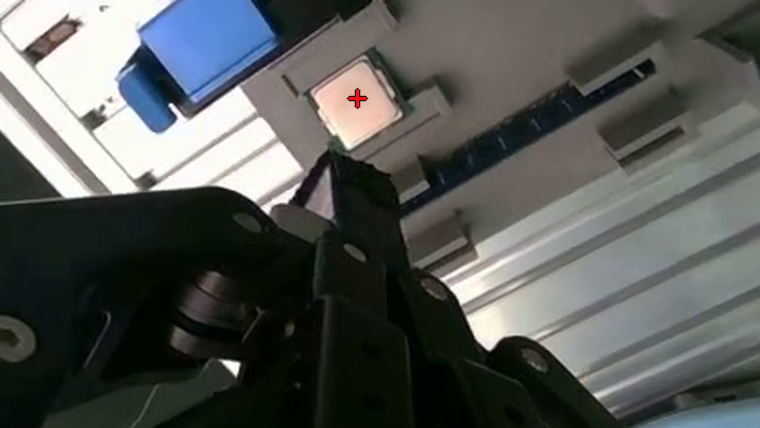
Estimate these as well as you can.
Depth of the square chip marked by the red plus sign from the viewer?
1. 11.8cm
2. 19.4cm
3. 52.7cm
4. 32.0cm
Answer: 4
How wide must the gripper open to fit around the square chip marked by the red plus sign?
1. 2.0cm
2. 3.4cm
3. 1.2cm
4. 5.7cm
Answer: 2
